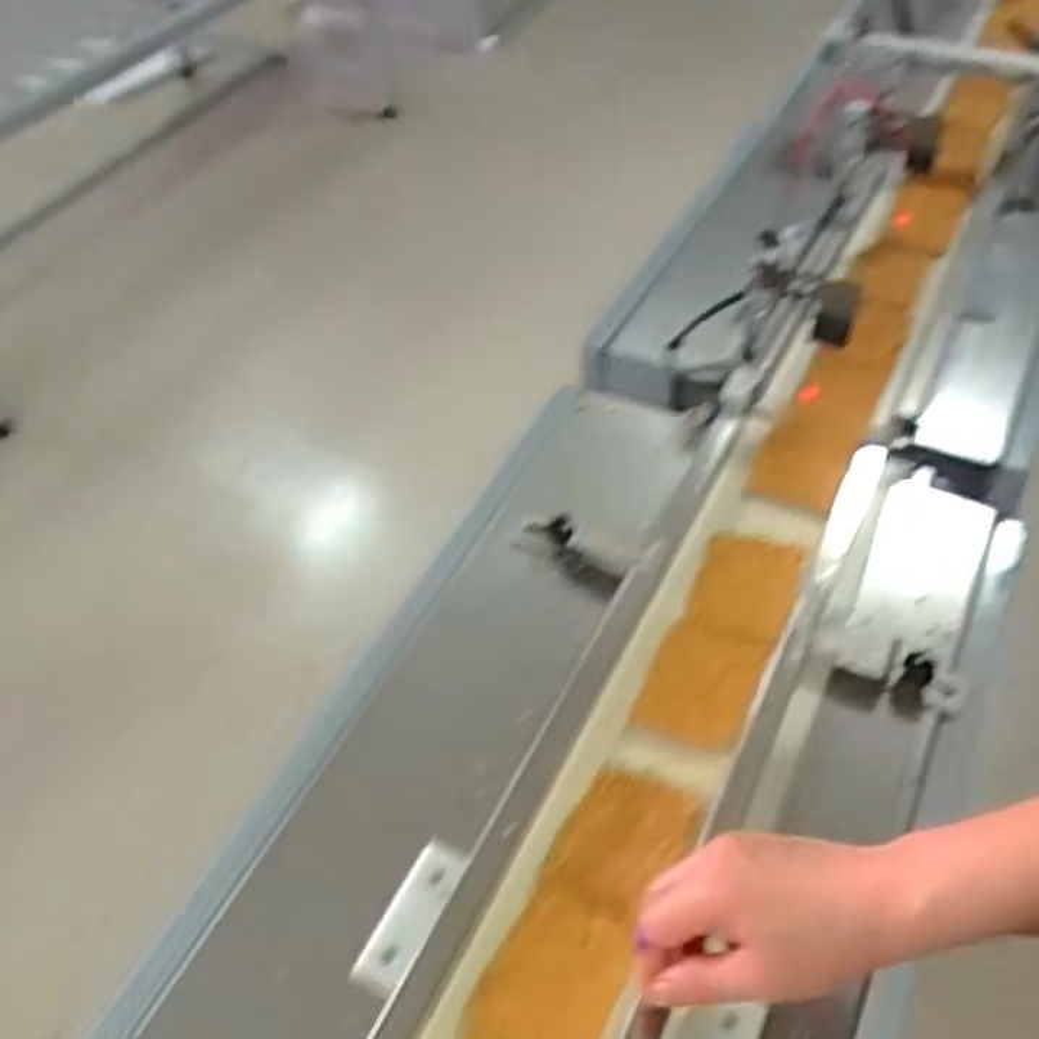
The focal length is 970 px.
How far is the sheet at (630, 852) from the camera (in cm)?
58.4
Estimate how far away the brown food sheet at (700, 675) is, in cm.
65.0
